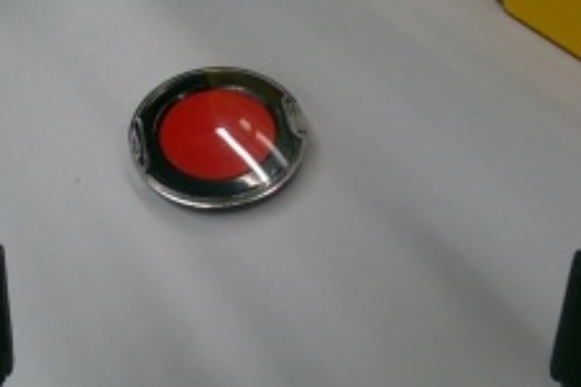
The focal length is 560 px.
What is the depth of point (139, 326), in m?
0.17
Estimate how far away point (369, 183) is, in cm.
19.0
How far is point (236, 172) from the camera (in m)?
0.19
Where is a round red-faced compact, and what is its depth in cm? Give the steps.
Location: (218, 124)
Endpoints: (129, 137), (305, 137)
Apparent size = 305 - 129 = 176 px
Real size ~ 6.1 cm
Distance = focal length * real size / apparent size = 560 * 6.1 / 176 = 19.4 cm
